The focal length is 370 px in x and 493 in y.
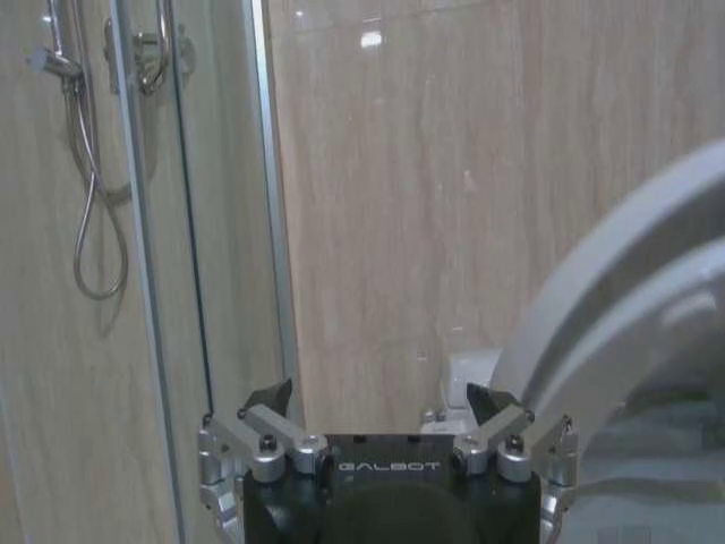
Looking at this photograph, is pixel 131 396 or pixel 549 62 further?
pixel 131 396

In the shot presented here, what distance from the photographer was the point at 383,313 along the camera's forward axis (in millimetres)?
919

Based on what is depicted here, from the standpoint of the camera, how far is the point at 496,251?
0.897m

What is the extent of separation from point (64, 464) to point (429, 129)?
122.8 cm

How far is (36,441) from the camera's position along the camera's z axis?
1049 mm

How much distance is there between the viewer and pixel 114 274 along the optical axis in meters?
0.993

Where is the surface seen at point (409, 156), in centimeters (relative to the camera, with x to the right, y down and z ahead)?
(10.9, -22.3, 90.2)

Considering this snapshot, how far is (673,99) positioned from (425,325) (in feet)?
2.296

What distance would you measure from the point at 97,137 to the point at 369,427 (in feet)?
2.929

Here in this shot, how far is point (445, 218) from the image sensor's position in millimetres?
902

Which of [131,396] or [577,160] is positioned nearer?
[577,160]

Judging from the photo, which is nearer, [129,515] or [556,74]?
[556,74]

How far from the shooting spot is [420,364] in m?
0.916

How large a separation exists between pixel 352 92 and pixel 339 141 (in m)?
0.095

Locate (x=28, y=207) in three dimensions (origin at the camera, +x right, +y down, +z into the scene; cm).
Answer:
(-92.5, -14.5, 100.8)

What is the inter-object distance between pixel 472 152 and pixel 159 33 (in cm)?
66.9

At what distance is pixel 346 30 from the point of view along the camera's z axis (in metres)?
0.896

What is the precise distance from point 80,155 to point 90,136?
0.047 metres

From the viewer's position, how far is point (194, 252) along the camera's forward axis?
1.753 feet

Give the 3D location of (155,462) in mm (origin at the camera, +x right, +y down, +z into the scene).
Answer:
(-556, 368, 971)

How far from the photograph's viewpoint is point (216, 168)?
2.180 feet
